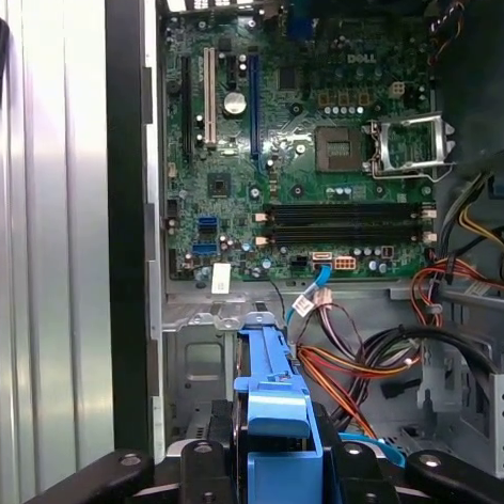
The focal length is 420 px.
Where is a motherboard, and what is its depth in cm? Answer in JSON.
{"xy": [277, 194], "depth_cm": 38.7}
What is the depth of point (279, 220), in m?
0.38
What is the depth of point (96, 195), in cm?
40.2
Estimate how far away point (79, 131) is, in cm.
40.1
